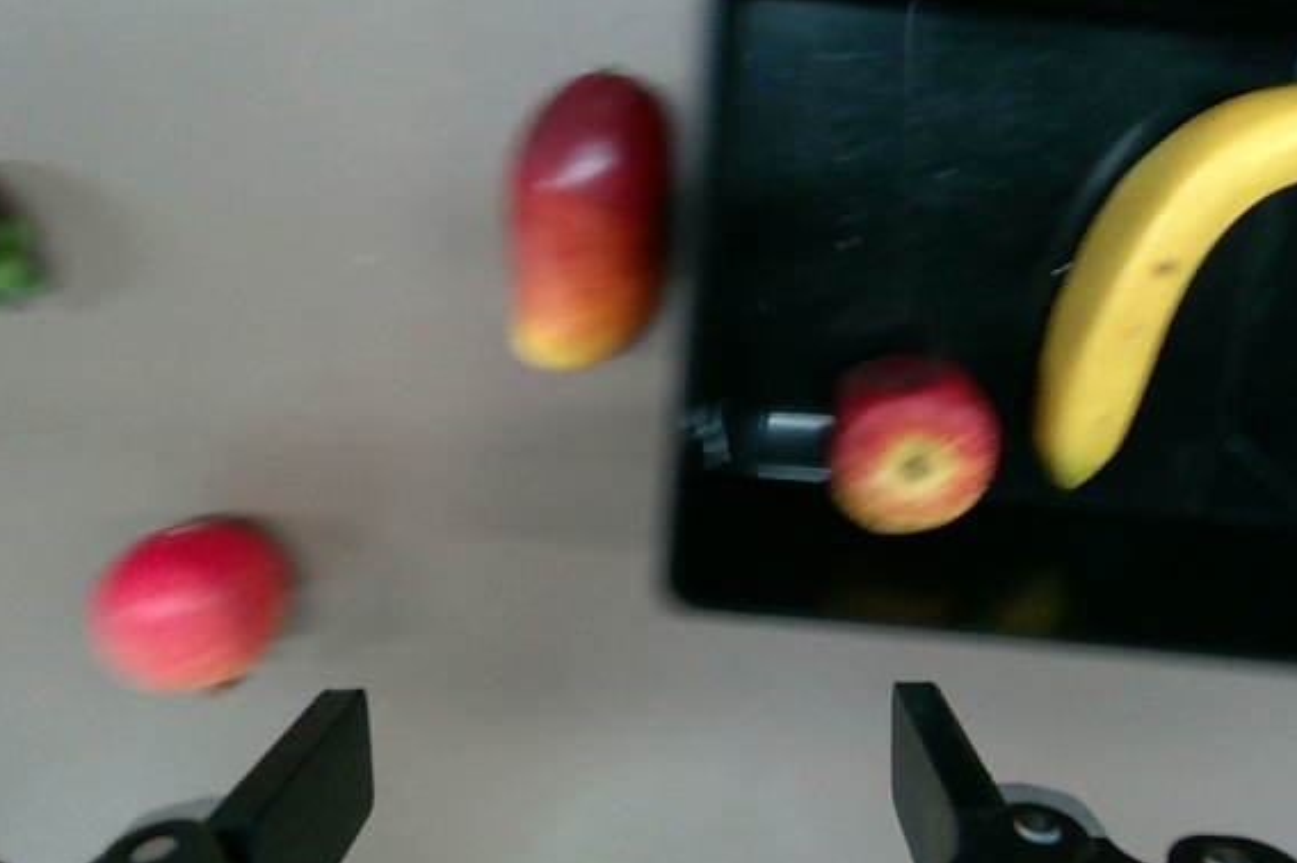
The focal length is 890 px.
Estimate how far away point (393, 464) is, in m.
0.434
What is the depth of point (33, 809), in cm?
53.5
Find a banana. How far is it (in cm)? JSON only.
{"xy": [1266, 142], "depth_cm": 32.7}
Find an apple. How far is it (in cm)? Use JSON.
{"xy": [916, 428], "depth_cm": 34.5}
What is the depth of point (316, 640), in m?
0.476
